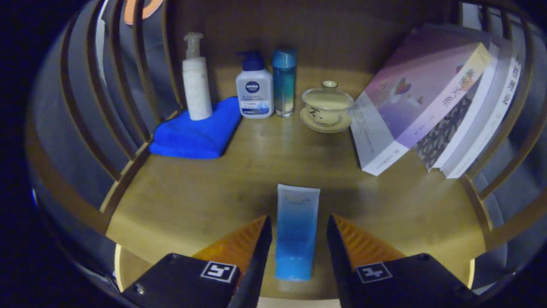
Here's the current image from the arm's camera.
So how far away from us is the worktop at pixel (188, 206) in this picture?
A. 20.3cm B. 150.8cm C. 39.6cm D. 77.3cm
A
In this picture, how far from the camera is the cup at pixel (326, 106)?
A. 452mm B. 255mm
B
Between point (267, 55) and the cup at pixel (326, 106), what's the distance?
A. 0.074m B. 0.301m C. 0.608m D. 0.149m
D
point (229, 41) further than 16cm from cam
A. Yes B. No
A
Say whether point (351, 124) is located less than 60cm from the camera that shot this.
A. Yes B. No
A
